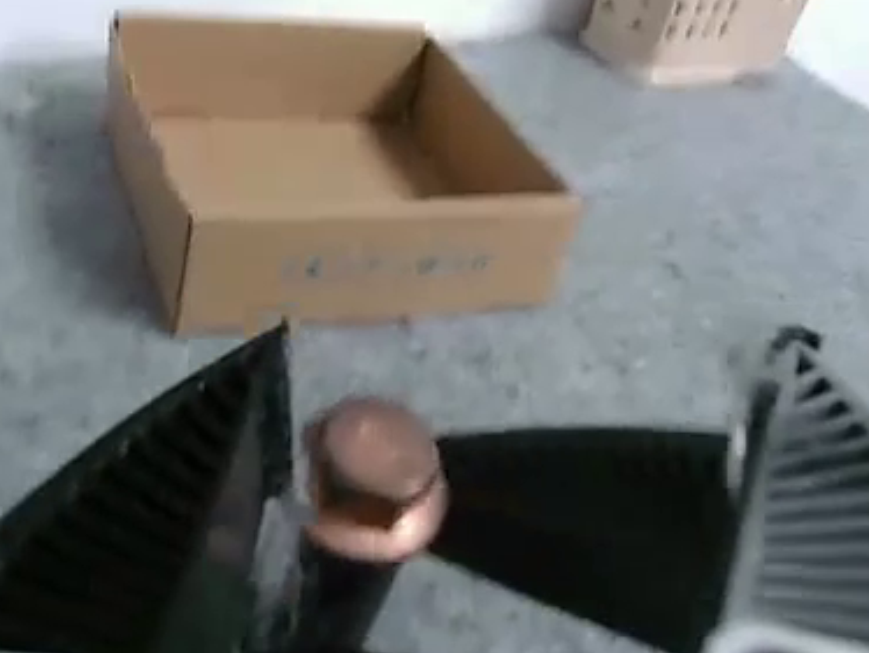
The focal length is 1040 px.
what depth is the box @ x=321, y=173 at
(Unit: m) 0.465 m
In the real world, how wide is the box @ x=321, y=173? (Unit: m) 0.167 m
